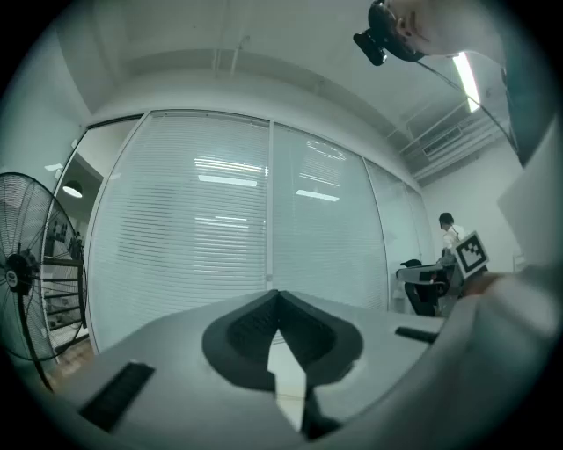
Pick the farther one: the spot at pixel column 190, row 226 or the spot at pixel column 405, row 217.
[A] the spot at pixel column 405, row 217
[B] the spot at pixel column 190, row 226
A
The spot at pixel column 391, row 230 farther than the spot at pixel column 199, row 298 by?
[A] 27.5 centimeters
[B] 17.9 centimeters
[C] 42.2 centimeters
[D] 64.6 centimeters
D
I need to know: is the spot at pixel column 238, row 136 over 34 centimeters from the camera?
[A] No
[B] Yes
B
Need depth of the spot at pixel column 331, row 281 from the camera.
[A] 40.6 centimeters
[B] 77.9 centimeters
B
